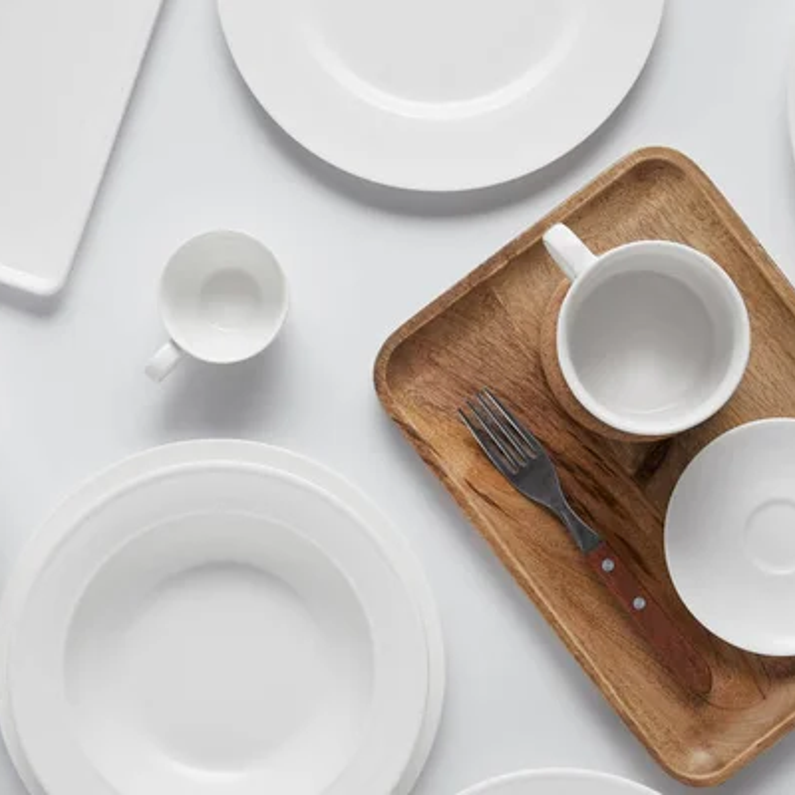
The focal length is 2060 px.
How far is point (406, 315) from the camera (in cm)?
113.4
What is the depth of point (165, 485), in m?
1.078
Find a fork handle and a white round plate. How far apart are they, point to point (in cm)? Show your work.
Fork handle: pixel (650, 621), depth ~ 110.8 cm
White round plate: pixel (784, 537), depth ~ 111.2 cm
Offset across the image ~ 8.5 cm
Depth offset = 111.2 - 110.8 = 0.4 cm
Distance = sqrt(offset across the image**2 + depth offset**2) = sqrt(8.5**2 + 0.4**2) = 8.5 cm
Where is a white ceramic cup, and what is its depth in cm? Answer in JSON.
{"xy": [648, 334], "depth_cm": 108.8}
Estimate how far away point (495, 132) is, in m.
1.116
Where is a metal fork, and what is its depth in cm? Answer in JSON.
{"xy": [591, 543], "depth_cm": 110.3}
